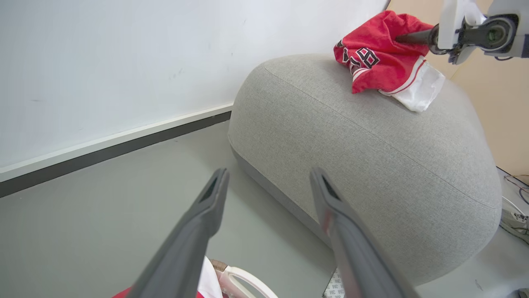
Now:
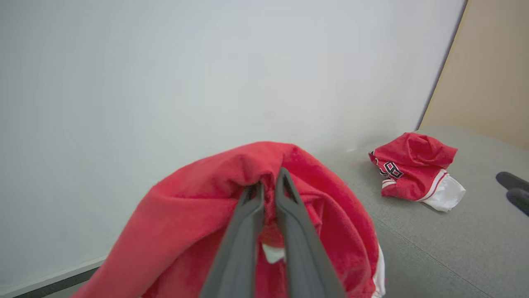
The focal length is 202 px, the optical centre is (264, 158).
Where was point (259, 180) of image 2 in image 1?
moved
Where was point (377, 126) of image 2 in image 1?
[326, 46]
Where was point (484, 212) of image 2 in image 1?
[450, 116]
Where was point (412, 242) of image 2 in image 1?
[388, 142]
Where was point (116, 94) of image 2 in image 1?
out of view
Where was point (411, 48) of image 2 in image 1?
out of view
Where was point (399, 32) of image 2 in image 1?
out of view
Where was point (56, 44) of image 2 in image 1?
out of view
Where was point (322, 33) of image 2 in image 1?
out of view
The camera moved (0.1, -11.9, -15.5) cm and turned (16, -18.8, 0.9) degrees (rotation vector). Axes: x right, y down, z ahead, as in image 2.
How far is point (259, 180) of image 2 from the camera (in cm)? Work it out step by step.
Match in image 1: it moved, so can't triangulate
Estimated depth ≈ 9.2 cm
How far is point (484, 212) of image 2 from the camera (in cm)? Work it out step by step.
Match in image 1: (450, 116)
Lens distortion: too large to triangulate
Estimated depth ≈ 41.8 cm
